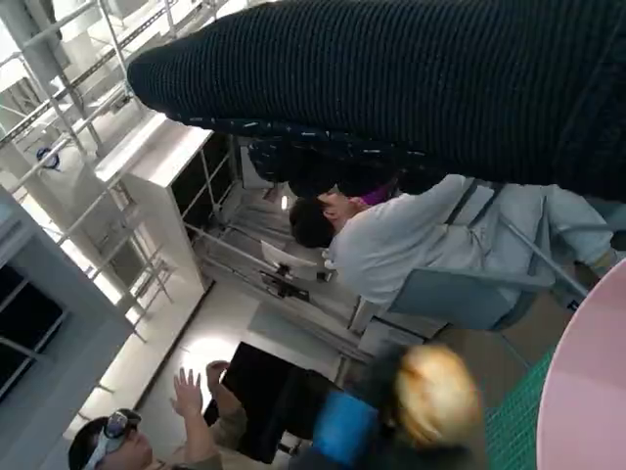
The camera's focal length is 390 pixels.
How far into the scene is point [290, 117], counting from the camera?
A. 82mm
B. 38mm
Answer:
A.
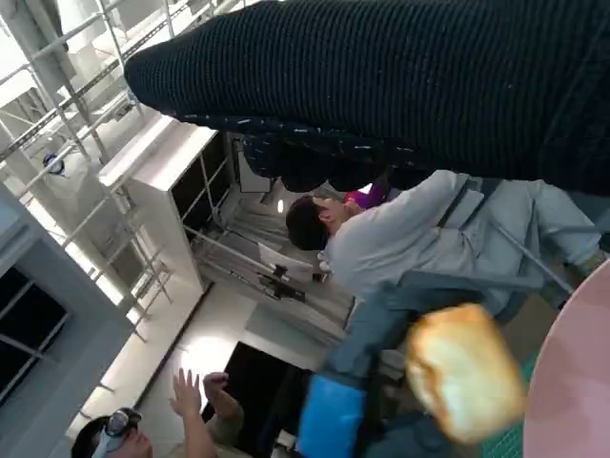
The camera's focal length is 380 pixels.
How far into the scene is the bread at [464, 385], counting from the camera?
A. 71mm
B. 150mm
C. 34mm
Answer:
B.
